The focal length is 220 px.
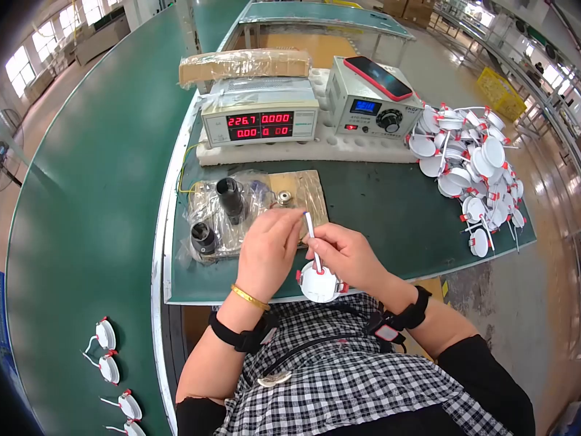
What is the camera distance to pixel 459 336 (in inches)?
9.18

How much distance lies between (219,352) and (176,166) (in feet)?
1.417

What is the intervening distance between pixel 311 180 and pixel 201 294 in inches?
12.65

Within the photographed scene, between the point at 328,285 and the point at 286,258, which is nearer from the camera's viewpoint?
the point at 286,258

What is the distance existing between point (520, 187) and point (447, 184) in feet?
1.386

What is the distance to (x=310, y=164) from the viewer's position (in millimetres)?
493

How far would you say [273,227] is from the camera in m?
0.285

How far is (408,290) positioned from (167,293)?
430 millimetres

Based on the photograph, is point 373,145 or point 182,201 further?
point 373,145

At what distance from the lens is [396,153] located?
0.506 meters

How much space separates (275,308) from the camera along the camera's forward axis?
512 mm

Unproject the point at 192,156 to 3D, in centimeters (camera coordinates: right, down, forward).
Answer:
(-24.1, -14.8, 49.0)

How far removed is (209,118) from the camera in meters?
0.355

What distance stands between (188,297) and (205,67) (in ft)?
1.579

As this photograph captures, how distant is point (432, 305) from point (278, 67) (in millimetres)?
530

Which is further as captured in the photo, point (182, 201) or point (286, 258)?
point (182, 201)

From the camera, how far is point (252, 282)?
0.281 meters

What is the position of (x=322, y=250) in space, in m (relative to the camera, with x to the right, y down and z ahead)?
(0.042, 0.044, 0.297)

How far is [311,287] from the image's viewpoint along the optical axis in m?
0.343

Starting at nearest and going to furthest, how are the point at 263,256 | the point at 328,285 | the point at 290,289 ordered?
the point at 263,256
the point at 328,285
the point at 290,289

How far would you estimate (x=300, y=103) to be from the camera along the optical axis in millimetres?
365

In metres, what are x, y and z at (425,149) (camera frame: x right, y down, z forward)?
(0.330, -0.171, 0.460)

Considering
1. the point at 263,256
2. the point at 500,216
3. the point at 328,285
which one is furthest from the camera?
the point at 500,216
